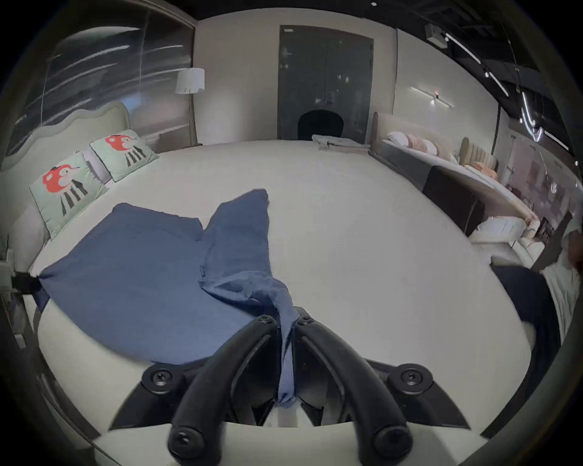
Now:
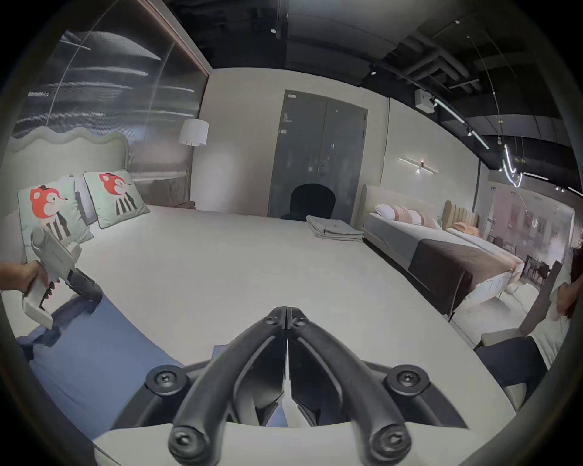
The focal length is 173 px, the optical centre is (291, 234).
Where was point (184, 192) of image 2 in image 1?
[190, 138]
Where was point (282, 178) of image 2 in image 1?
[289, 110]
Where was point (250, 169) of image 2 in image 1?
[255, 105]
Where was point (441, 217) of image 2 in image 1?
[459, 152]
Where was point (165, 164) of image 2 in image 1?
[167, 118]
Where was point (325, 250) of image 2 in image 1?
[328, 157]
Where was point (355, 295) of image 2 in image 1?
[352, 184]
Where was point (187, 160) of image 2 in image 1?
[189, 111]
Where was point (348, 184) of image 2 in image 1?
[358, 112]
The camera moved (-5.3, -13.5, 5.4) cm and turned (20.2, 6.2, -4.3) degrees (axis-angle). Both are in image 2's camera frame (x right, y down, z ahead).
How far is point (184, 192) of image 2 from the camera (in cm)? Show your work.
Match in image 1: (190, 138)
Lens distortion: too large to triangulate
Depth ≈ 232.6 cm
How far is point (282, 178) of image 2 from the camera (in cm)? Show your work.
Match in image 1: (289, 110)
Lens distortion: too large to triangulate
Depth ≈ 264.1 cm
